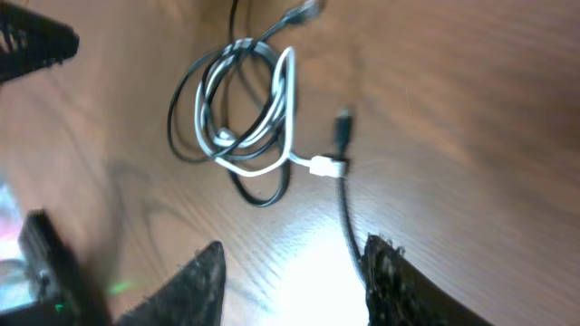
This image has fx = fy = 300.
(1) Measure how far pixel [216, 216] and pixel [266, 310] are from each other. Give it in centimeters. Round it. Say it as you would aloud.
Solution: Ten centimetres.
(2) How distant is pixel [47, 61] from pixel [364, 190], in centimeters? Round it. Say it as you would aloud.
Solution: Twenty-five centimetres.
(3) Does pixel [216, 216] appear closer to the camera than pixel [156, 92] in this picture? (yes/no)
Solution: Yes.
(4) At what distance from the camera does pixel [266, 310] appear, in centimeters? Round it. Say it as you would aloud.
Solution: Twenty-five centimetres.
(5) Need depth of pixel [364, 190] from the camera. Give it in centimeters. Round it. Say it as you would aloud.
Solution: Twenty-two centimetres.
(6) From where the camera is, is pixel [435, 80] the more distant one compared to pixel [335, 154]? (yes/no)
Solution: No.
